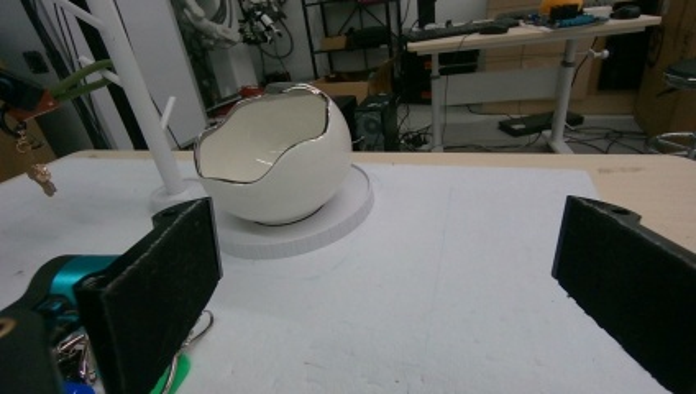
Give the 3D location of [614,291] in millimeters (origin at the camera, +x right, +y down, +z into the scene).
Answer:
(57, 20, 76)

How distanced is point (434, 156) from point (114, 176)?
45.4 cm

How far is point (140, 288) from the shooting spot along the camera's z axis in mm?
61

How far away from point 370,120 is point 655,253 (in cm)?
172.2

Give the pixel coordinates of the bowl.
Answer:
(273, 156)

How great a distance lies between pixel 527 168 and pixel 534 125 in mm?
1858

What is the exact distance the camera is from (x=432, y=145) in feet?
6.176

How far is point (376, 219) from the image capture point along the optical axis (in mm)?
324

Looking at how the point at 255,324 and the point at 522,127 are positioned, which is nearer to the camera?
the point at 255,324

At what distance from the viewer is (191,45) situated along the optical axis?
2488 mm

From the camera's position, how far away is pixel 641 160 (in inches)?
14.68

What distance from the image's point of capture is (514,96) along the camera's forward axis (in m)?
1.780

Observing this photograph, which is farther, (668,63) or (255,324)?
(668,63)

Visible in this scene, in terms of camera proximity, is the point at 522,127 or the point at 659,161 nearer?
the point at 659,161

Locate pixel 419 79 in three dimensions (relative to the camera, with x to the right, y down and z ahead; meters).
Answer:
(0.559, -0.916, 2.791)

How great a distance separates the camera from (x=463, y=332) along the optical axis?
0.207 meters

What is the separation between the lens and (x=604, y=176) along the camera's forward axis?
35.2 centimetres

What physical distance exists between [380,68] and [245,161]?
2489 mm
